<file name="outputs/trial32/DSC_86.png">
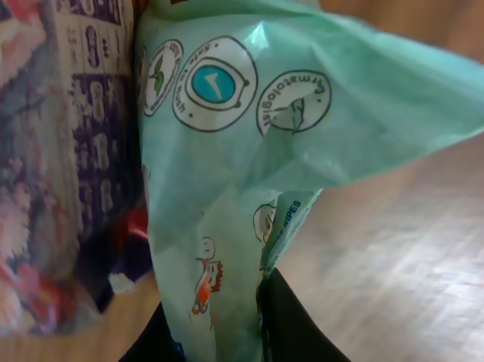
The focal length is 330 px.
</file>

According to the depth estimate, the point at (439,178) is 10.8 cm from the camera.
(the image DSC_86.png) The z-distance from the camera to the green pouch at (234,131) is 7.0 cm.
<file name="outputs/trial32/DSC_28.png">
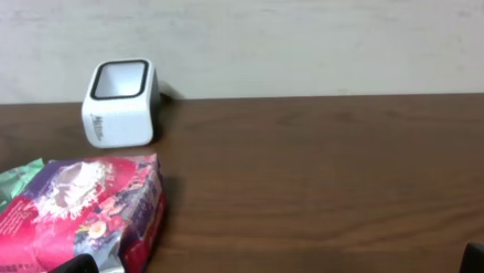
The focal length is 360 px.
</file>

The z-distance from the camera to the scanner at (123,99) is 48.0 cm.
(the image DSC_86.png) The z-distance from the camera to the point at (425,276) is 11.8 cm.
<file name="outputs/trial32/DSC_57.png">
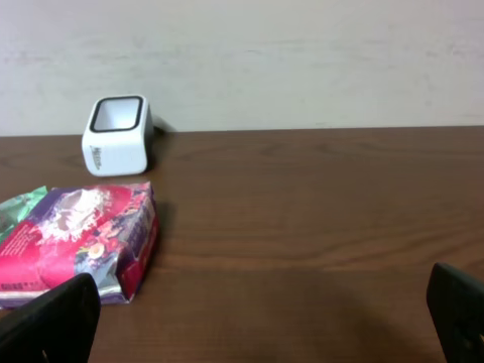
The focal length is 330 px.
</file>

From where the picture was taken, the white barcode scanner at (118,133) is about 46.9 cm away.
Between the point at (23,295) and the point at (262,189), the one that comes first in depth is the point at (23,295).
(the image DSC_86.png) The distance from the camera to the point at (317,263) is 12.1 cm.
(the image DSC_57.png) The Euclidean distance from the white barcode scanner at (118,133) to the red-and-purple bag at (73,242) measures 22.4 cm.
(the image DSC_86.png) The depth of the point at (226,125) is 7.0 cm.
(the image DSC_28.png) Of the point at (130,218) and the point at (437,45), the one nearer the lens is the point at (130,218).
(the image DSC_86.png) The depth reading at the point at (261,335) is 7.8 cm.
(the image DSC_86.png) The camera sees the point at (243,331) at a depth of 7.5 cm.
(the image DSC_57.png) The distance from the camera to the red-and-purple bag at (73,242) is 28.2 cm.
